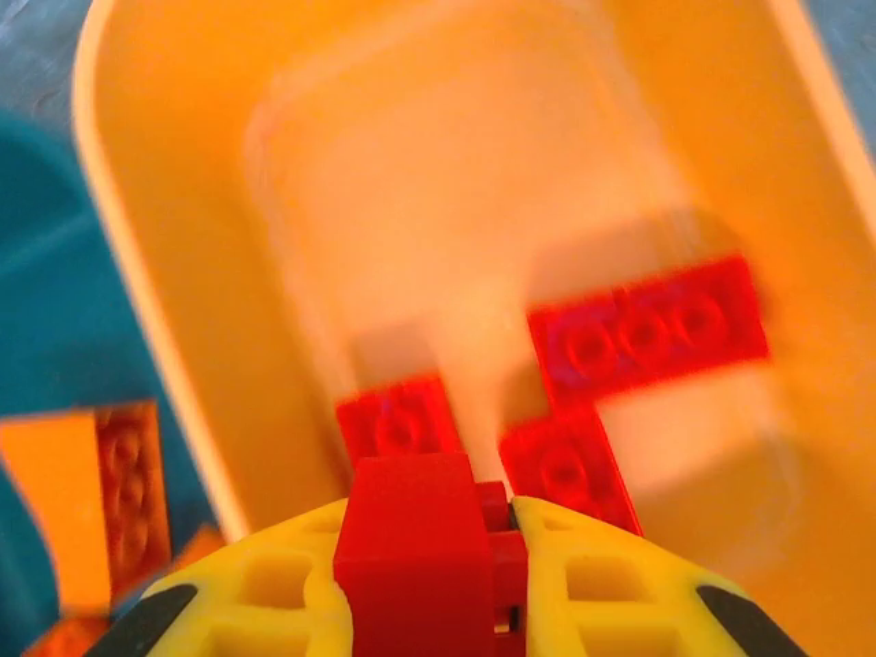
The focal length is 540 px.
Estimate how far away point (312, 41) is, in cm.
18.2
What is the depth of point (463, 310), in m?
0.185
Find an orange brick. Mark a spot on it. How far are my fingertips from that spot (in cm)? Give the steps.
Where the fingertips would meet: at (445, 525), depth ≈ 9.3 cm
Orange brick: at (84, 468), depth ≈ 17.8 cm
Forward = object depth - fingertip depth = 17.8 - 9.3 = 8.5 cm
Right of the fingertips ≈ -12.1 cm
Down from the fingertips ≈ 1.3 cm
Distance = √(forward² + right² + down²) = √(8.5² + (-12.1)² + 1.3²) = 14.8 cm
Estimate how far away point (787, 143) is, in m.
0.122
